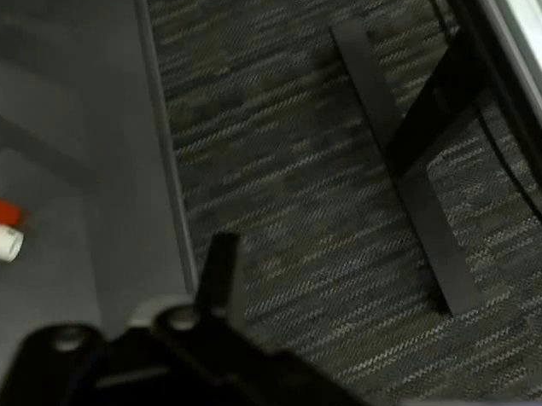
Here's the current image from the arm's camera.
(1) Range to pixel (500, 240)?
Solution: 119.3 centimetres
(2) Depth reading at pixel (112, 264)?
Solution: 110.9 centimetres
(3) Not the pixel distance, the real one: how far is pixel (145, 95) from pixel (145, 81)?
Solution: 2.5 centimetres
